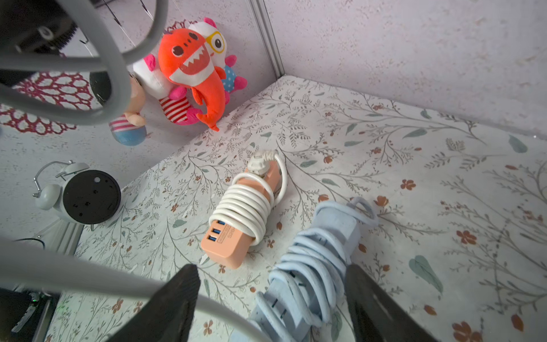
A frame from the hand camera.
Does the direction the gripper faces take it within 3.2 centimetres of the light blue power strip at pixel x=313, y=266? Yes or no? no
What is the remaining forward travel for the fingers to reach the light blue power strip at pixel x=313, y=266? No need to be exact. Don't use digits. six centimetres
